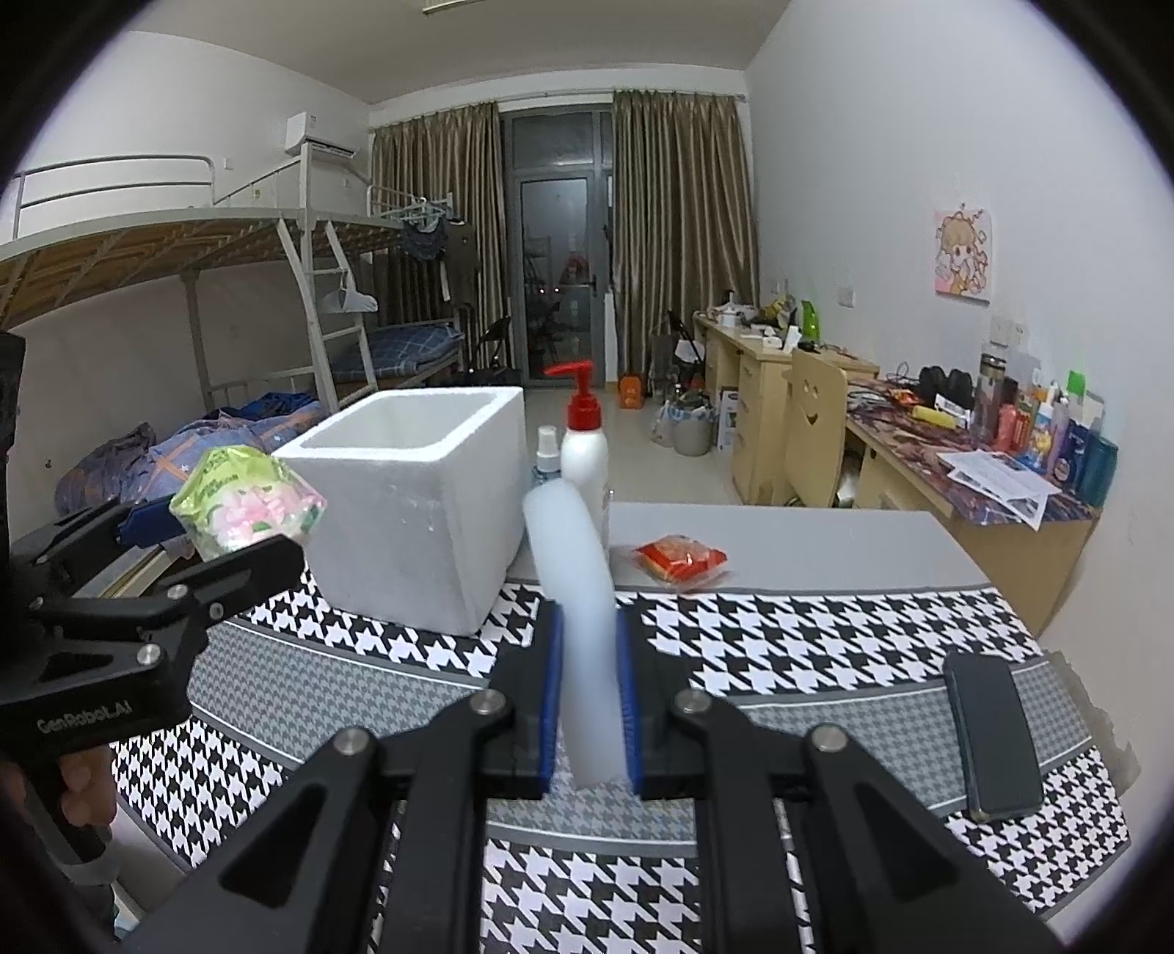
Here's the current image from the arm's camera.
Question: Give me the longest visible dimension of the red-orange packet at (679,561).
Answer: 7.8 cm

Question: Any idea how far the white foam box at (417,475) is from the red-orange packet at (679,561)?
Answer: 24.2 cm

Question: Which is nearest the camera out of the white foam box at (417,475) and the red-orange packet at (679,561)?
Answer: the white foam box

